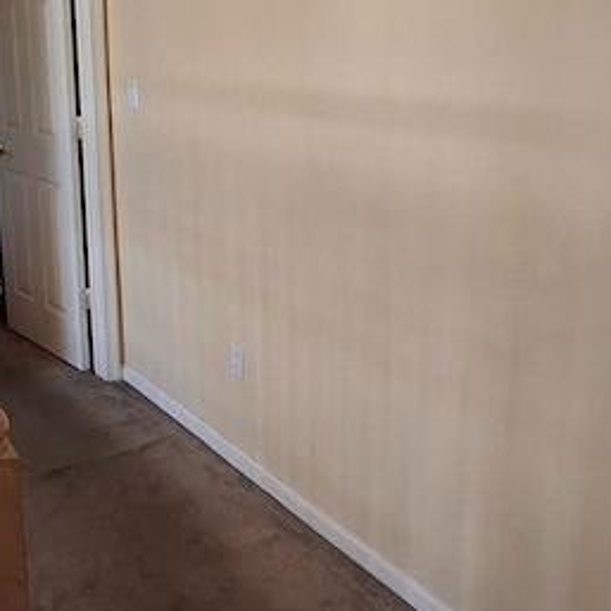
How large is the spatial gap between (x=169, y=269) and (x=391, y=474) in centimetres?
130

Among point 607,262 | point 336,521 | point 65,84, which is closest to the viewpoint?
point 607,262

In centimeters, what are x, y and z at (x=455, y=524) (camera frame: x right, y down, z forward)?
(36, 53, 230)

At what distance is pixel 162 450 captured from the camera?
3.31 meters

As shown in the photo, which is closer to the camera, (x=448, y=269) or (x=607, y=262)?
(x=607, y=262)

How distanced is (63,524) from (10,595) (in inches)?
68.0

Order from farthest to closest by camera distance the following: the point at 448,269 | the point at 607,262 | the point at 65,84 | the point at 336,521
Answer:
the point at 65,84 > the point at 336,521 > the point at 448,269 > the point at 607,262

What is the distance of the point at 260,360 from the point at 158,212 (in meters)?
0.82

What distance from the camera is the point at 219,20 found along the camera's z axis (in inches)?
110

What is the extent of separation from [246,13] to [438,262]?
105cm

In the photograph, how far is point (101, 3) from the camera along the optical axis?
11.2 feet

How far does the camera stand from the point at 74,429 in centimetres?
345

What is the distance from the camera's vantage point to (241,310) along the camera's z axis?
2975 mm

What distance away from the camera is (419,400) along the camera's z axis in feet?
7.63

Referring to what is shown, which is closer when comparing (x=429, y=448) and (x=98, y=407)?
(x=429, y=448)

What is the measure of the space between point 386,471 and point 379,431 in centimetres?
11

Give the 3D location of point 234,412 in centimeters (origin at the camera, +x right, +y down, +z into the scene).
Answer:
(-25, 36, 315)

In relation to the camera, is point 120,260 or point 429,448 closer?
point 429,448

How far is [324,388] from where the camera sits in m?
2.66

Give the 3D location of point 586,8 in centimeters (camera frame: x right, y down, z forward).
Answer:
(53, -57, 173)

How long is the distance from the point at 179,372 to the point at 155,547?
2.80 ft

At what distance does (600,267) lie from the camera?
1813mm

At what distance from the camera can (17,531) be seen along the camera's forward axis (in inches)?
46.9
